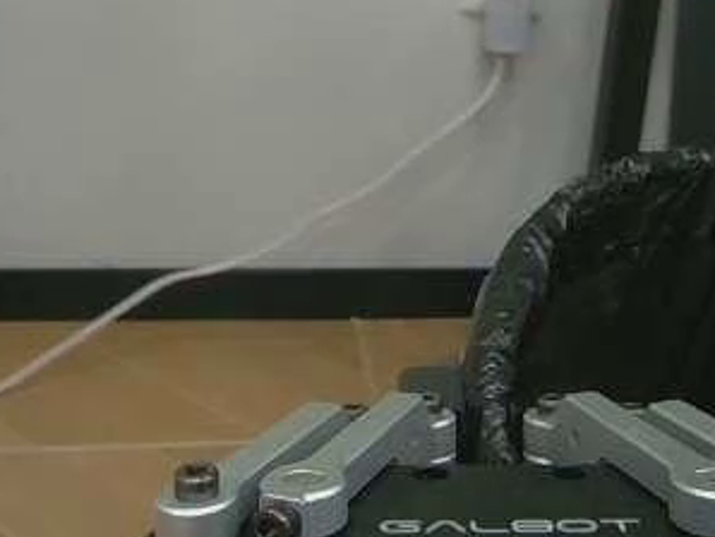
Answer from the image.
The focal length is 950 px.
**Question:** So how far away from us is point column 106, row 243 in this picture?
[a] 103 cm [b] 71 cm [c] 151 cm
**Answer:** [a]

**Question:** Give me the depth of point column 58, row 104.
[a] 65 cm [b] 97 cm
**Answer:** [b]

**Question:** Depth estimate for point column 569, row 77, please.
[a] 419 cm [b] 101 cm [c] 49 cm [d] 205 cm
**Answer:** [b]

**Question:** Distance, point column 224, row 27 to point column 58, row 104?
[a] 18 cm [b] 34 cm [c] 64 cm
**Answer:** [a]

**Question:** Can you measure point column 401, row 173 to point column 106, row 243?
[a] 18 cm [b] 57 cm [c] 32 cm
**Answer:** [c]

